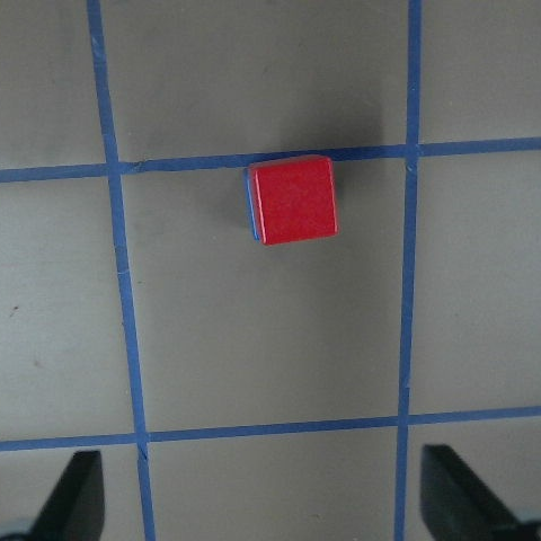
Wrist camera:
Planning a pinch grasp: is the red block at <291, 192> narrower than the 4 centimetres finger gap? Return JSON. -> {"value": false}
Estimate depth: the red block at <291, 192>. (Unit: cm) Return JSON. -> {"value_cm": 36.4}
